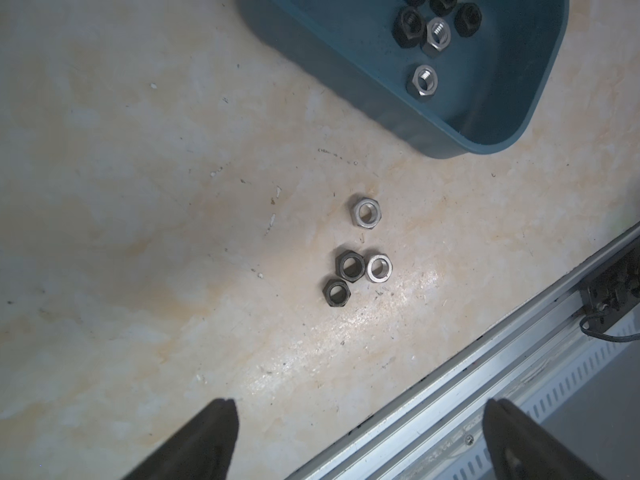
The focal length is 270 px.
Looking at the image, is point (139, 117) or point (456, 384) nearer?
point (139, 117)

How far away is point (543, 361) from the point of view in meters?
0.28

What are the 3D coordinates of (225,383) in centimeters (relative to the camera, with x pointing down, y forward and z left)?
(10.7, 22.0, 7.3)

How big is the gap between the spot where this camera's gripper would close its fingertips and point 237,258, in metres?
0.15

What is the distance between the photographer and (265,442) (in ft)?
0.74

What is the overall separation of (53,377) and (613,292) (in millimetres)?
533

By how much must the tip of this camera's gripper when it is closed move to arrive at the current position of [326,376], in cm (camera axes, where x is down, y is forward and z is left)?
(5.8, 14.2, 0.5)

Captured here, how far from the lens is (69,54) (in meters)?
0.20

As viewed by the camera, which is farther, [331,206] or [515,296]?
[515,296]

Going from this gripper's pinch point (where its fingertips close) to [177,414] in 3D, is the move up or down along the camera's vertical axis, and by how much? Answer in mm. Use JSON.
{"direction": "down", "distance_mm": 70}

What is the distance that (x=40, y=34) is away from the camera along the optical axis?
0.20 meters

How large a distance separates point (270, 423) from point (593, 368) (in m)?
0.40

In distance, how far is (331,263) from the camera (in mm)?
232

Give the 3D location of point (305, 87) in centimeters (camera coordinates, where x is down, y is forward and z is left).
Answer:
(-11.4, 22.4, 0.9)

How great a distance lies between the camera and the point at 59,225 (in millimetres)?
199

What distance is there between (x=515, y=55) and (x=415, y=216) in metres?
0.16

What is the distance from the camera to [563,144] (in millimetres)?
275

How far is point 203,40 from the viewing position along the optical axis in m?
0.21

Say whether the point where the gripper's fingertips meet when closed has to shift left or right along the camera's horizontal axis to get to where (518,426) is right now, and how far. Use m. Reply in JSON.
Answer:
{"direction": "right", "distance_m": 0.044}

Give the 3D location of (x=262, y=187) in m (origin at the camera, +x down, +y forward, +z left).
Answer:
(-0.038, 0.221, 0.043)

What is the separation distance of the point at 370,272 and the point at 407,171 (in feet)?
0.31

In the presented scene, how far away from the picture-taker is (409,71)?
0.775 ft

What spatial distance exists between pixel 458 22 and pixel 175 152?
0.852 feet

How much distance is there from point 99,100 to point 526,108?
0.989 feet

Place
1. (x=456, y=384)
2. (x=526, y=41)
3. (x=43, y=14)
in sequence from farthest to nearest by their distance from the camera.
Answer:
(x=456, y=384)
(x=526, y=41)
(x=43, y=14)

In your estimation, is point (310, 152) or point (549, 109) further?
point (549, 109)

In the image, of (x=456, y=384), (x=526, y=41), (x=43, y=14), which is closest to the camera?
(x=43, y=14)
